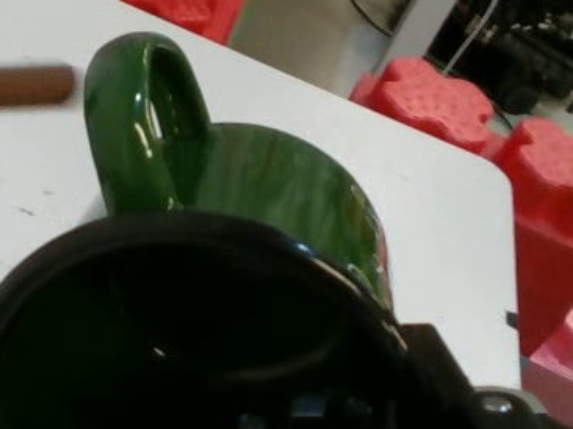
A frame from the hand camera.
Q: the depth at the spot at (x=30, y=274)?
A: 6.2 inches
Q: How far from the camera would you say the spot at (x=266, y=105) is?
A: 30.0 inches
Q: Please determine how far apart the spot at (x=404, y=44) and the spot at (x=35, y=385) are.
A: 50.0 inches
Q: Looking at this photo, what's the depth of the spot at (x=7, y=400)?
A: 7.2 inches
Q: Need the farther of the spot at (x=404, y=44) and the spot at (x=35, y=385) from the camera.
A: the spot at (x=404, y=44)
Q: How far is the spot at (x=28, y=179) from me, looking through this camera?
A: 23.4 inches
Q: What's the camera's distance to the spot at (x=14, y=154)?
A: 23.8 inches
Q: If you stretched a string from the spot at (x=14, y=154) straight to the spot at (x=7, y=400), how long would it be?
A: 17.6 inches
